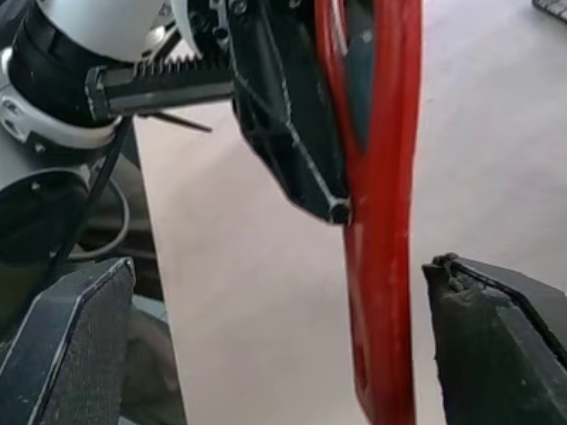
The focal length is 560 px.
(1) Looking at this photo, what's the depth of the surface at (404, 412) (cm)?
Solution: Around 8.5 centimeters
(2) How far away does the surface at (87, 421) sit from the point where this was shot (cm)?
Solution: Around 7.0 centimeters
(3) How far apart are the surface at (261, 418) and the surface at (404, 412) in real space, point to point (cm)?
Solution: Around 20.3 centimeters
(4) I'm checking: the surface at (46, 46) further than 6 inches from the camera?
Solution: Yep
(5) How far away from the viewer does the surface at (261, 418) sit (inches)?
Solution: Around 10.7 inches
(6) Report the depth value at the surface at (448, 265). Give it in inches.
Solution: Around 3.8 inches
